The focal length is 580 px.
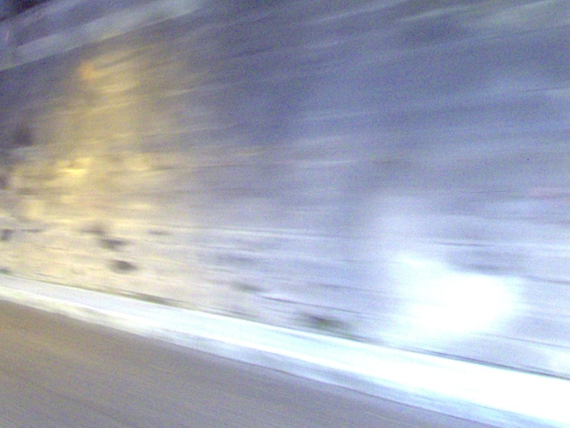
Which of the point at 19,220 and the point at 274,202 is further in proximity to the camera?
the point at 19,220

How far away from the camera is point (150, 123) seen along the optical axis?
690cm

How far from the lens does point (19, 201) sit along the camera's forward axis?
9.03m

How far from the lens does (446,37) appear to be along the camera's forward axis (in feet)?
14.9

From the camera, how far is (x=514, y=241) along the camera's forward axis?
14.0 ft

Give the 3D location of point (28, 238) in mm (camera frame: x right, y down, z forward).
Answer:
(-4006, 367, 8865)

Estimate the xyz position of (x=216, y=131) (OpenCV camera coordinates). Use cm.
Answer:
(-75, -87, 615)

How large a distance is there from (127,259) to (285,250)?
8.41ft

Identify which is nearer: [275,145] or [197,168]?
[275,145]

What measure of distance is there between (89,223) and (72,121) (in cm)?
148

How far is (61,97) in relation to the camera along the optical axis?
26.9 ft

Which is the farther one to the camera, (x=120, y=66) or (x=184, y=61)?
(x=120, y=66)

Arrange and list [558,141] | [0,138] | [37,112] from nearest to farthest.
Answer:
[558,141]
[37,112]
[0,138]

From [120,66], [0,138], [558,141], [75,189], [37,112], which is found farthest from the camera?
[0,138]

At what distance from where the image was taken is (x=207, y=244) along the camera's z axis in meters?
6.23

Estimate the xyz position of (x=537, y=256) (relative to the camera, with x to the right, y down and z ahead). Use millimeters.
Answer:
(1750, 283, 4122)

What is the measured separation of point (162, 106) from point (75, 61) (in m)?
2.17

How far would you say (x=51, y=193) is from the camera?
27.2 ft

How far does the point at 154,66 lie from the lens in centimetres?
684

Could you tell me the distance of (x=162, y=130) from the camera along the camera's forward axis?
674 centimetres

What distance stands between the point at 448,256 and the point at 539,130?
3.66ft

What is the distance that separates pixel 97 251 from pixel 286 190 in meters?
3.29

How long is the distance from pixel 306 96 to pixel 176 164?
75.8 inches
